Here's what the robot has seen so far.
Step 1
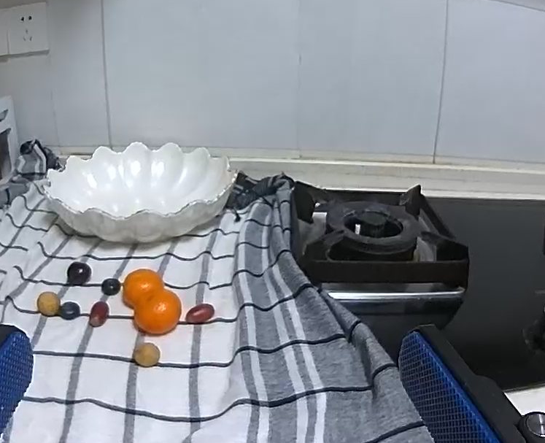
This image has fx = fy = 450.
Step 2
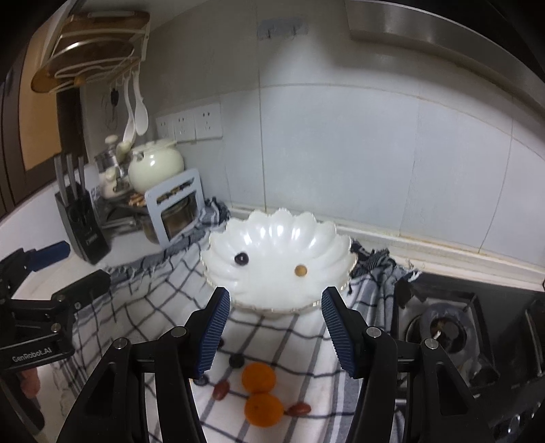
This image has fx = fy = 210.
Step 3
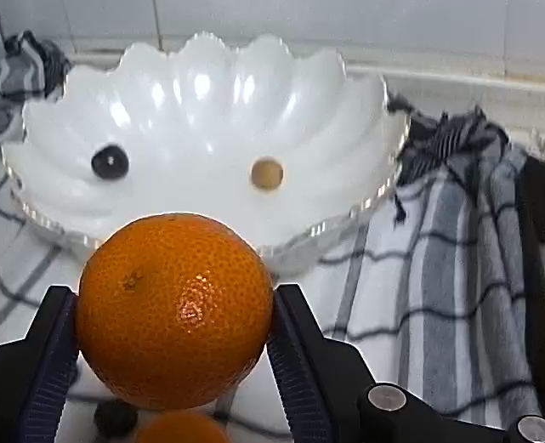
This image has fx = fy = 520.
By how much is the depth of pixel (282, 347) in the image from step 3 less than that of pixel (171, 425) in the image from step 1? 21.5 centimeters.
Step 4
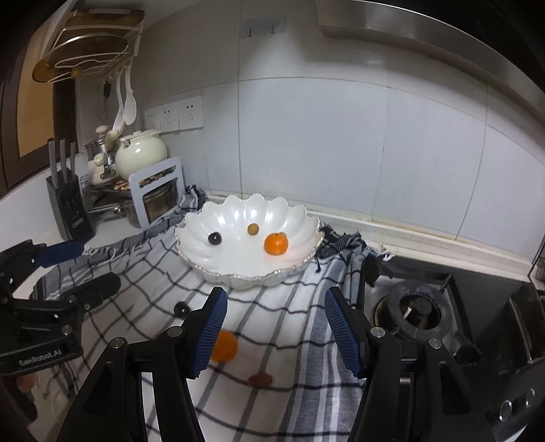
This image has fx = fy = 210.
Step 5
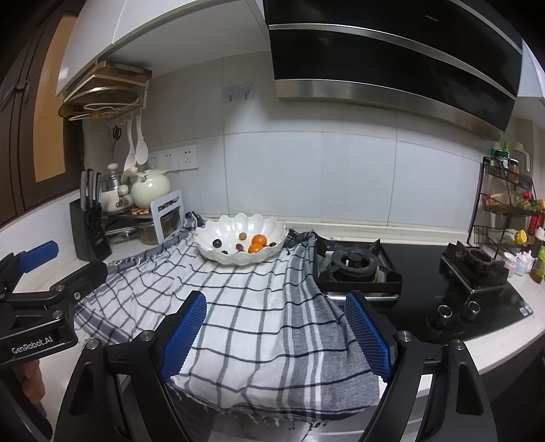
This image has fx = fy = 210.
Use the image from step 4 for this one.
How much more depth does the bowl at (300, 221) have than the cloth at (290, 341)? 20.8 centimeters.
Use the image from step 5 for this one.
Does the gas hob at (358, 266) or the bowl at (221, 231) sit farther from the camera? The bowl.
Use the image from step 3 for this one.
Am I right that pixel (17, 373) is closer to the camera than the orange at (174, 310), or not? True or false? True.
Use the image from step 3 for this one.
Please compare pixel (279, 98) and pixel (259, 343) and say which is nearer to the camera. Pixel (259, 343).
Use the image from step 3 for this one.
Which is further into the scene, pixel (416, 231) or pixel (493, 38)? Pixel (493, 38).
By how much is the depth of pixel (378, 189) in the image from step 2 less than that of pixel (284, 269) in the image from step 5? 14.6 centimeters.
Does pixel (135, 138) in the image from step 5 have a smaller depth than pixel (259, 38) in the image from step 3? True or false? False.
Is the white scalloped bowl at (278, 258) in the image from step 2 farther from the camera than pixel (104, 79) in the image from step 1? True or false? False.
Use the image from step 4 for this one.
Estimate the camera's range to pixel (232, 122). 47.5 centimeters.
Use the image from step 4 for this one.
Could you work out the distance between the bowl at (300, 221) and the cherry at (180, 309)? 30.4 centimeters.
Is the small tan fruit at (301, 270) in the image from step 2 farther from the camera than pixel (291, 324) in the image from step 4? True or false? True.
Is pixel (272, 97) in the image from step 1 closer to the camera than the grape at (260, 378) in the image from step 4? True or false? False.
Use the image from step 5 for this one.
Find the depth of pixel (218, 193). 75.3 centimeters.
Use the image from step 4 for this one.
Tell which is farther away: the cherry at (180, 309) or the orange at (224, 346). The cherry.
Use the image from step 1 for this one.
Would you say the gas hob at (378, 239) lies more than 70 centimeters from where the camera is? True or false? False.
